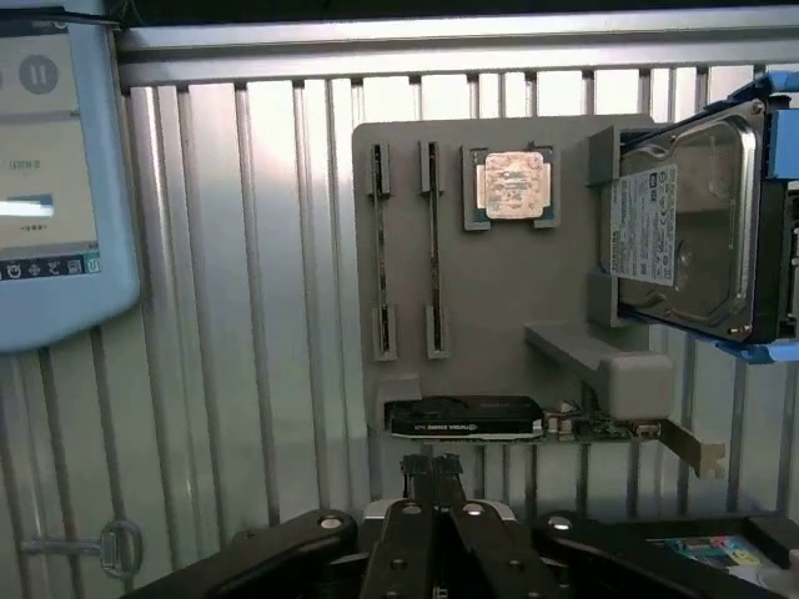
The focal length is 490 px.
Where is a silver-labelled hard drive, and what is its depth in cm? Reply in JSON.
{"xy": [697, 227], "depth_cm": 23.0}
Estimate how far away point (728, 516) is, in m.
0.372
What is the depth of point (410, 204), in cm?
33.9
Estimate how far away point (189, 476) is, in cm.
37.1
